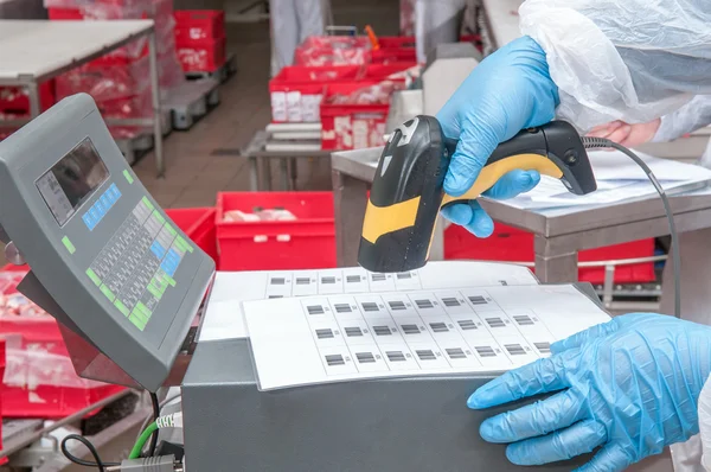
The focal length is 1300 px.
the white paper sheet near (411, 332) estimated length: 11.2 in
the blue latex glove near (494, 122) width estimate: 3.5 in
